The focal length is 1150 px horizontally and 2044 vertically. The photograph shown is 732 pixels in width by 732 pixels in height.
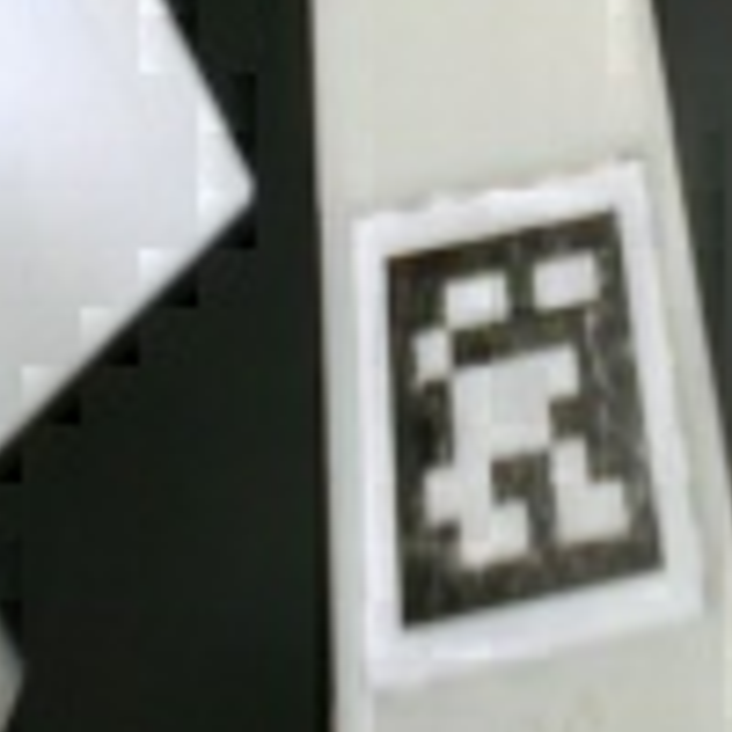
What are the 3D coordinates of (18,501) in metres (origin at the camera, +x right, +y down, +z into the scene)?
(-0.054, 0.012, 0.188)

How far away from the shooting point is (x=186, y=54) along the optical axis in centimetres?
21.3

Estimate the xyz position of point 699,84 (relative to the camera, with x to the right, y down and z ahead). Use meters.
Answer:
(0.058, -0.028, 0.195)

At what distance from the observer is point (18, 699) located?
178 mm

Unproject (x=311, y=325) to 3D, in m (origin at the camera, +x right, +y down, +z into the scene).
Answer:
(-0.009, -0.004, 0.191)

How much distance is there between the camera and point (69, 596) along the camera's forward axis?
0.596ft

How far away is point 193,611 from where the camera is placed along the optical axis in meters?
0.18

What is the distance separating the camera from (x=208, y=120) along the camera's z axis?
208 mm

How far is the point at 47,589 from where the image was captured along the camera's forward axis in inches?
7.20

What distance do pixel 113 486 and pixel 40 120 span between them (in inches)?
1.86

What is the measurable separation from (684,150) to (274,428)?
7.3cm

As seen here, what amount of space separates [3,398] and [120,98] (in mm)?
37

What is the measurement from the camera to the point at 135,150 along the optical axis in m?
0.21

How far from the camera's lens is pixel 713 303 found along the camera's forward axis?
18.1cm

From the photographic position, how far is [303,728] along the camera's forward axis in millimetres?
169
